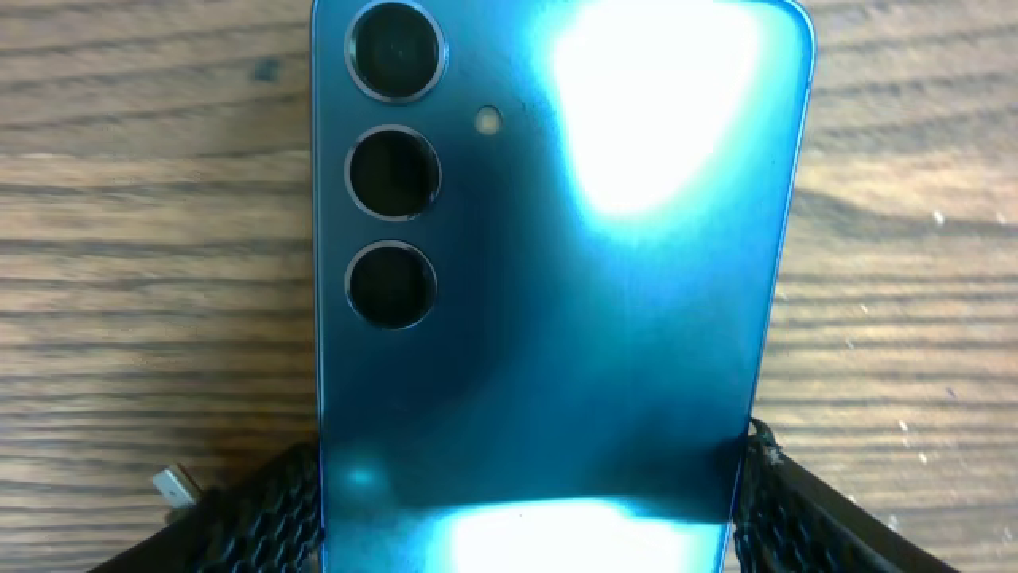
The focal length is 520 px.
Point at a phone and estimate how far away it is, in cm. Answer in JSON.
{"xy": [557, 137], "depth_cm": 7.9}
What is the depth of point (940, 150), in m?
0.09
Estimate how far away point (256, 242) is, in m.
0.09
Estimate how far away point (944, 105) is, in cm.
9.0
